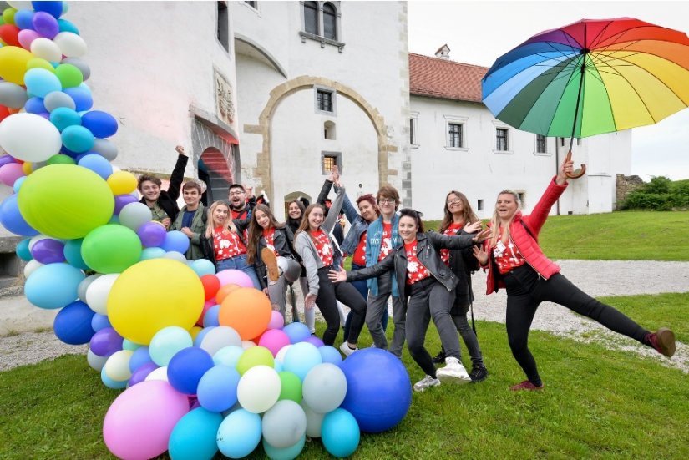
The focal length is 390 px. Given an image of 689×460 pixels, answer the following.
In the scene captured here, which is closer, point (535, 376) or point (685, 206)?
point (535, 376)

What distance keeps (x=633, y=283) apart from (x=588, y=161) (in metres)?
21.5

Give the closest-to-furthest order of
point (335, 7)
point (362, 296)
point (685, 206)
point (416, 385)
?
point (416, 385) < point (362, 296) < point (335, 7) < point (685, 206)

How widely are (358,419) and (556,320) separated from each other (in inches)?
177

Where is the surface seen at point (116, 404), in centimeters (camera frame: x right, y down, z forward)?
(-141, 108, 240)

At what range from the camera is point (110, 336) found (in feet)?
10.6

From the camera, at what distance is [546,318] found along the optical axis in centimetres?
601

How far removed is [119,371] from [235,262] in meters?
1.61

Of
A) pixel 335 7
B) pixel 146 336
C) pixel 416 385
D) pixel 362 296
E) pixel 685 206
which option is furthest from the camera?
pixel 685 206

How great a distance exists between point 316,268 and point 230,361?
1653mm

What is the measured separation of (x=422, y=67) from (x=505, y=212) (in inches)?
865

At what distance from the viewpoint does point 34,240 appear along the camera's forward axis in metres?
3.38

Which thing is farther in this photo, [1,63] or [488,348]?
[488,348]

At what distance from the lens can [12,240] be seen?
5.55 meters

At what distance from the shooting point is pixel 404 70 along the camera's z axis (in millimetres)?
17062

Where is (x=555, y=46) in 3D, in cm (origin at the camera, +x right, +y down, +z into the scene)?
(160, -139, 294)

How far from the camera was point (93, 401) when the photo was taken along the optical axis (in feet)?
11.6

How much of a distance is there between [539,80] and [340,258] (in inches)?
108

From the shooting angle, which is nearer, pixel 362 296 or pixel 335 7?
pixel 362 296

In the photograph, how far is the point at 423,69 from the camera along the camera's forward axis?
2278 cm

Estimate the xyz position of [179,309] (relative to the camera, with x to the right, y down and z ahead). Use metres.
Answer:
(-1.25, 0.61, 2.96)

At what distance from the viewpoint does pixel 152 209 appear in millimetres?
4598

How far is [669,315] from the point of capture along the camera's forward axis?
226 inches
